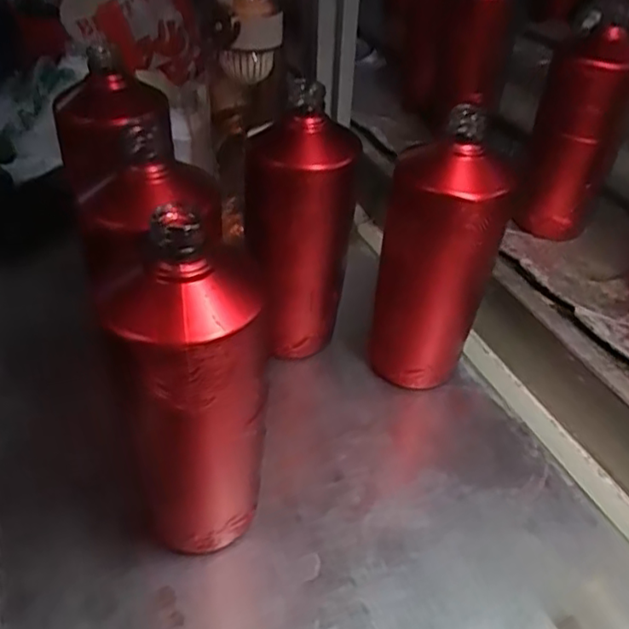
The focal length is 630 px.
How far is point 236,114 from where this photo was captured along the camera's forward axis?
0.750 metres

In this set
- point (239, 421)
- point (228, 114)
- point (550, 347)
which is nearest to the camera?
point (239, 421)

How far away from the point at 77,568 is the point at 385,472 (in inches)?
8.36

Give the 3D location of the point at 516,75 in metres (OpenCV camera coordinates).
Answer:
(0.271, -0.321, 0.848)

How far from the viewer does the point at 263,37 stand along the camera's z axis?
676 mm

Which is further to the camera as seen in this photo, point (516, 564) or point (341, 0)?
point (341, 0)

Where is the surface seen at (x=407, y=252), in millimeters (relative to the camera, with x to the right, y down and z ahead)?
(69, -46, 469)

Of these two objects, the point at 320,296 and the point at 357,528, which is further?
the point at 320,296

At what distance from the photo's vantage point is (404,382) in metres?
0.525

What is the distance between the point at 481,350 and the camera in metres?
0.607

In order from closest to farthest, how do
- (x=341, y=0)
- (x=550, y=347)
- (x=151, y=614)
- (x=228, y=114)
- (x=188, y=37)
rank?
1. (x=151, y=614)
2. (x=550, y=347)
3. (x=341, y=0)
4. (x=228, y=114)
5. (x=188, y=37)

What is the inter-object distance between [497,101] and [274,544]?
690 millimetres

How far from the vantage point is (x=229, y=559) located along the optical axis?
1.303 feet

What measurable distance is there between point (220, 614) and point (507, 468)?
23.1 cm

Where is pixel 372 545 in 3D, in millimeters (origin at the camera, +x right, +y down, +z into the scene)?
(38, 150, 411)

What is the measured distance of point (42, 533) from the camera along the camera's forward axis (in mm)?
404

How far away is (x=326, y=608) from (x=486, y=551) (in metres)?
0.115

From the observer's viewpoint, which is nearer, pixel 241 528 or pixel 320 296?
pixel 241 528

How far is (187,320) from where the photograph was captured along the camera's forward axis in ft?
0.916

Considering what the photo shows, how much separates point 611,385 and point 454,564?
0.187 m

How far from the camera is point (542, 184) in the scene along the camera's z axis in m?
0.657

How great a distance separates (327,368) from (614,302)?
28.2 centimetres

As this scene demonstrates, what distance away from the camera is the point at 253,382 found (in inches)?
12.68
